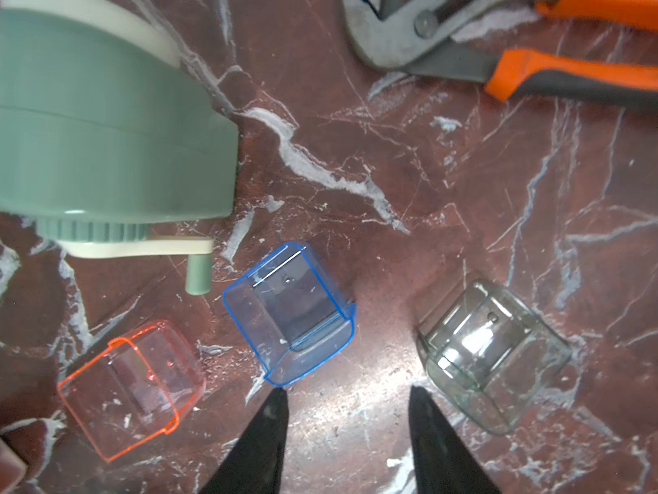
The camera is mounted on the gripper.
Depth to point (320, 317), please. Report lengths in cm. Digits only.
17.1
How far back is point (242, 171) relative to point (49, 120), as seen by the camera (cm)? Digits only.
8.0
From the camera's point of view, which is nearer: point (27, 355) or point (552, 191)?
point (552, 191)
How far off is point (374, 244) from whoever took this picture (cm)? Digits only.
16.1
